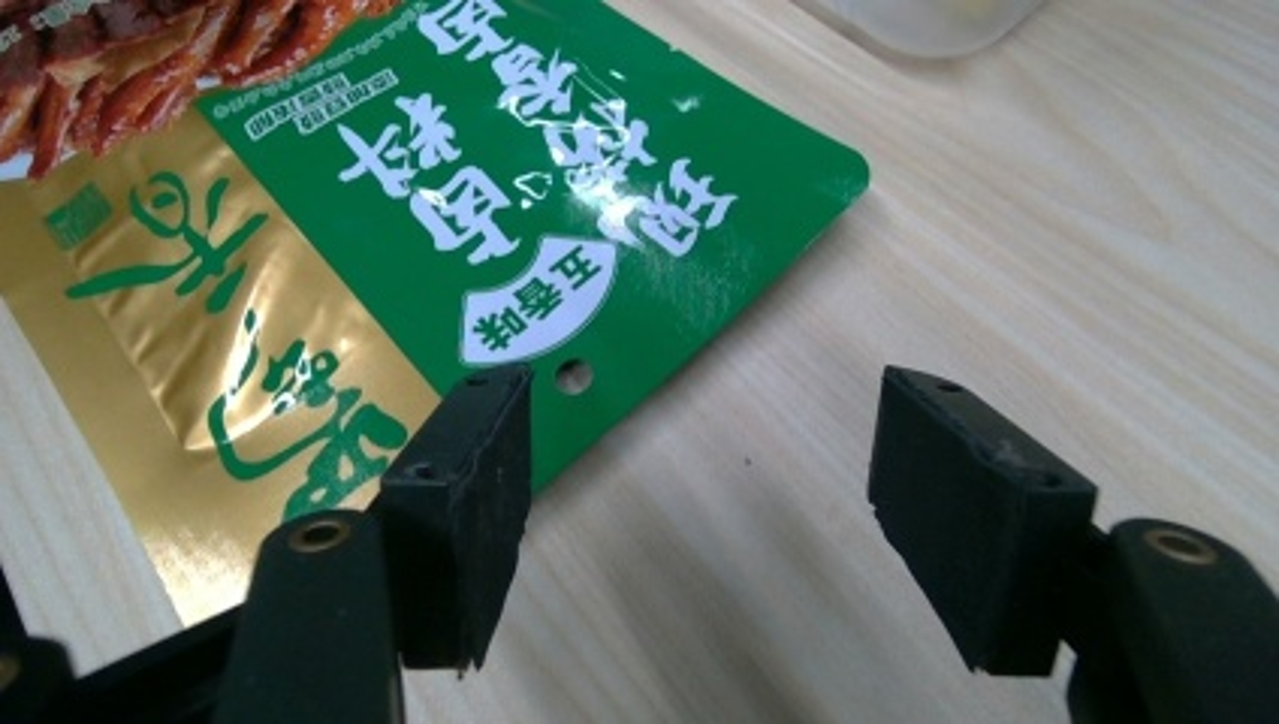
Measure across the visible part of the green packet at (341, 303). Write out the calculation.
True size: about 16.8 cm
Opposite edges: (80, 422), (773, 108)
Size in the image = sqrt((773 - 80)^2 + (422 - 108)^2) = 761 px
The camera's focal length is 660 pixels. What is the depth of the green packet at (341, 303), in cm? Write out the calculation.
Depth = focal length * true size / size in the image = 660 * 16.8 / 761 = 14.6 cm
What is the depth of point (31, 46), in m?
0.16
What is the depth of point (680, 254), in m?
0.14
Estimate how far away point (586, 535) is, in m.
0.13
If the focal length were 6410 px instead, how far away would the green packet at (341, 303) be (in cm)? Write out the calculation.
Depth = focal length * true size / size in the image = 6410 * 16.8 / 761 = 141.5 cm
